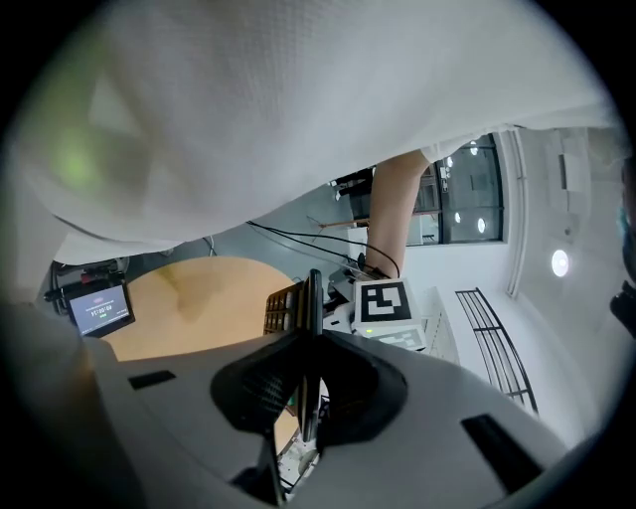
How much further from the lens than point (372, 328) is point (423, 283)? A rough figure will do. Reply in plain English. Roughly 3.4 m.
What's the distance to point (448, 273) from the camera position? A rough figure will do. Reply in plain English. Approximately 3.2 m.
I'm wondering how far point (448, 273) is from point (372, 328). A rough figure will do. Reply in plain English. About 4.6 m.
Need depth of point (190, 322) from the camera. A rough figure will do. Reply in plain English. Its depth is about 0.3 m.
